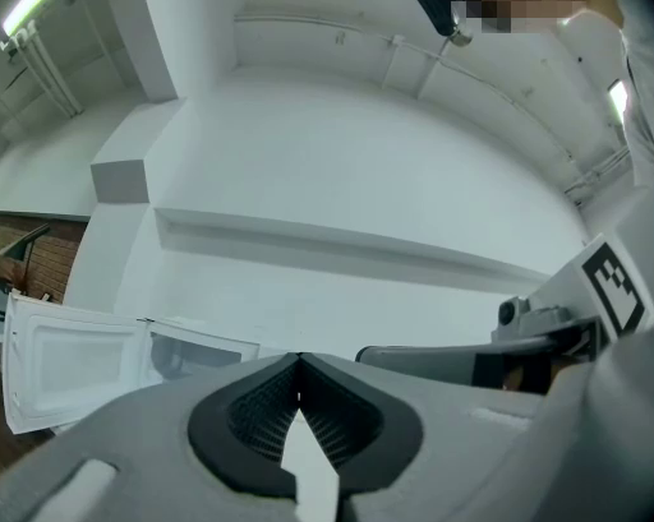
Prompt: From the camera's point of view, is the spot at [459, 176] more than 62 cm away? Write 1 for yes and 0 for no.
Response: 1

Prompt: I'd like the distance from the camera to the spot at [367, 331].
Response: 86.8 cm.

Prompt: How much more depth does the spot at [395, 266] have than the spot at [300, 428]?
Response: 53.0 cm.

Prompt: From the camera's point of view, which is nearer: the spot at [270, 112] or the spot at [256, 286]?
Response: The spot at [256, 286].

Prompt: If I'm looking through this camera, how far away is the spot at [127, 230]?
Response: 58.8 cm.

